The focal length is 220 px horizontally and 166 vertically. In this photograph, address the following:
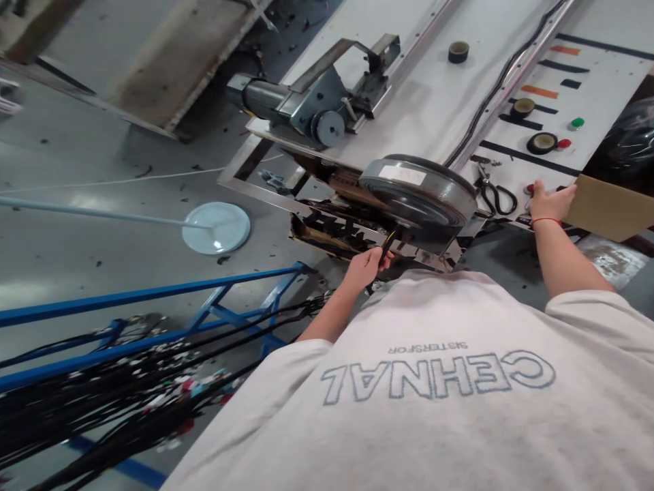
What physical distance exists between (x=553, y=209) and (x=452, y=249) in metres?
0.23

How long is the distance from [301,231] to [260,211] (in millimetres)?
748

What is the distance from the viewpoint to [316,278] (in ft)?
5.15

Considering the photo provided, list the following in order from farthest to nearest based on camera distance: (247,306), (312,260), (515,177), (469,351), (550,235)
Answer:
(247,306), (312,260), (515,177), (550,235), (469,351)

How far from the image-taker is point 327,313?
402 mm

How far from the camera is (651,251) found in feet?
1.76

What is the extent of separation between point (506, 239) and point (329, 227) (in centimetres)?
109.1

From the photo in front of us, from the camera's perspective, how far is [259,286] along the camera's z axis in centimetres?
184.3

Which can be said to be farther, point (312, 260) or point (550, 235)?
point (312, 260)

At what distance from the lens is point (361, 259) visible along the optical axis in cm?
42.0

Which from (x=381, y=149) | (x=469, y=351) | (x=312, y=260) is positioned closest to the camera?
(x=469, y=351)

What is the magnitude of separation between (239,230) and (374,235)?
1.48 meters

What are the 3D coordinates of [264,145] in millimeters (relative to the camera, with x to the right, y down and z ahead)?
(-159, -363, 692)

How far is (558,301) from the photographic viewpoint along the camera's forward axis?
0.703ft

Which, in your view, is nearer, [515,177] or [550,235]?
[550,235]

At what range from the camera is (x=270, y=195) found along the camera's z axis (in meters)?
0.66

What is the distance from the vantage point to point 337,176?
76.4cm

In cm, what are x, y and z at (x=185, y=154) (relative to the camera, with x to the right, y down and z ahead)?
(-97.0, -89.2, 206.8)

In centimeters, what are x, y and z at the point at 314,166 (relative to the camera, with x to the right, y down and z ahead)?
(-3.8, -36.5, 81.5)

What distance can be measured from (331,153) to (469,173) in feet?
1.12

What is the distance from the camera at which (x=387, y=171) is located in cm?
30.9

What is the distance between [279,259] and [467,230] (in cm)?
144.4
